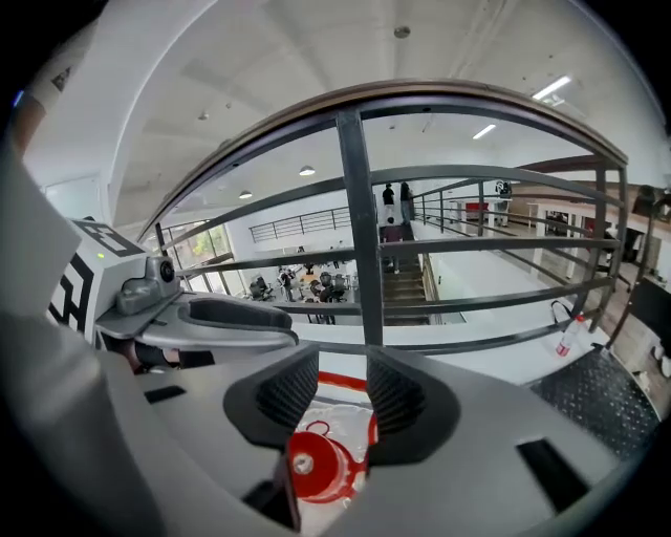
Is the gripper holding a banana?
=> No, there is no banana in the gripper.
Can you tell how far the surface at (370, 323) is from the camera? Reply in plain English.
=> Roughly 460 millimetres from the viewpoint.
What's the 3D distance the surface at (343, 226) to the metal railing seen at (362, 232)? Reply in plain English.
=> ~6259 millimetres
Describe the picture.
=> A wide-angle view from a gripper shows a red and clear object between its black fingers, with a dark railing, a staircase and people in a bright indoor space beyond.
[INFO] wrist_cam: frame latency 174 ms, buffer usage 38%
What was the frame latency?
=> 174 ms
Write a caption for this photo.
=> A gripper by a dark railing overlooks a staircase in a bright, white-walled interior.
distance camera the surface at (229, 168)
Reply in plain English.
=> Maybe 424 millimetres.
